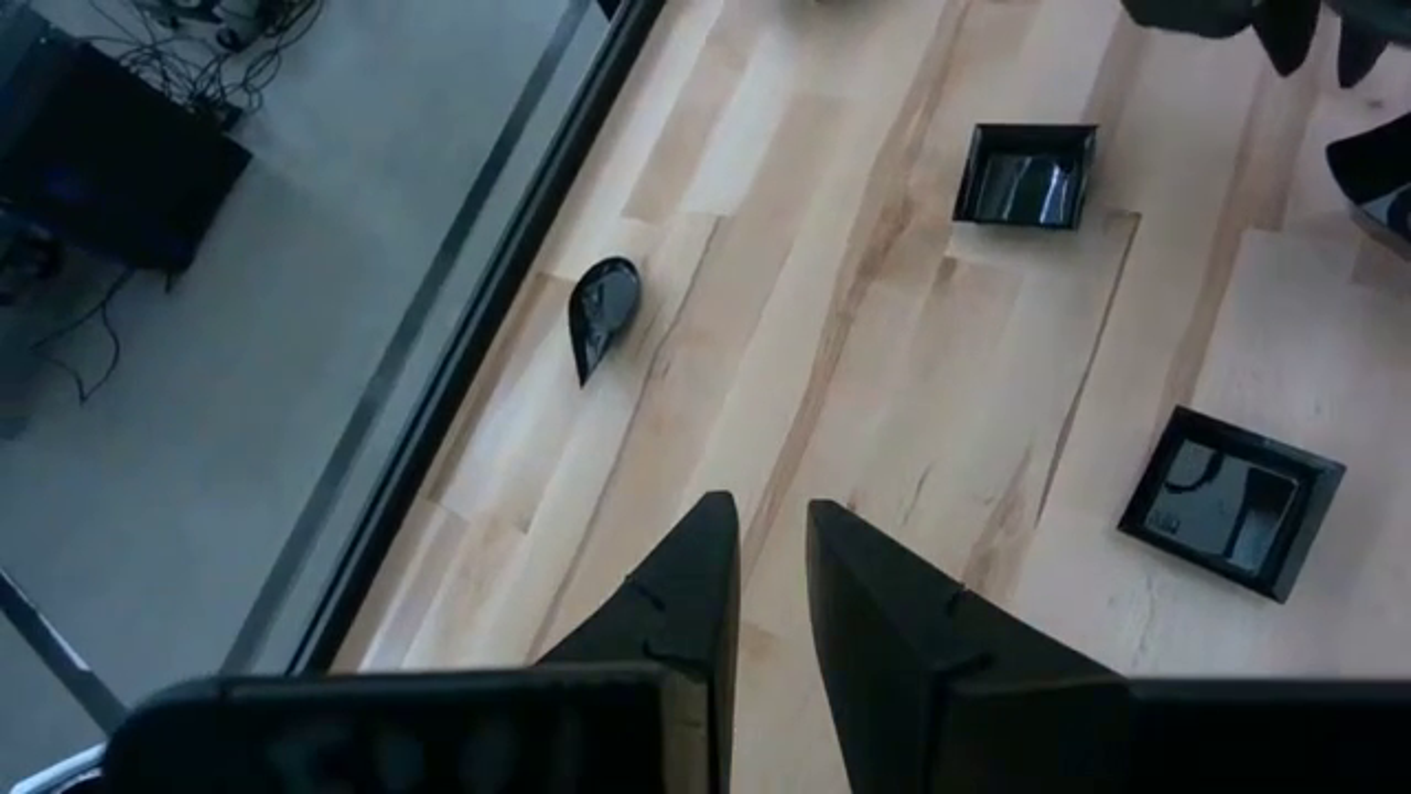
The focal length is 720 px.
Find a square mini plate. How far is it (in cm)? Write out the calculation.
Pixel: (1231, 497)
Edge pixels: (1201, 566), (1259, 435)
Size in the image = sqrt((1259 - 1201)^2 + (566 - 435)^2) = 143 px
Physical size ≈ 6.0 cm
Distance from the camera = focal length * physical size / size in the image = 720 * 6.0 / 143 = 30.2 cm
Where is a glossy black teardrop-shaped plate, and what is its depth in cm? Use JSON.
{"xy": [605, 298], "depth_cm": 45.7}
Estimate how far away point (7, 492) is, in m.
2.23
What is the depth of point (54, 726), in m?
1.80
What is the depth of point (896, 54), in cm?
44.4
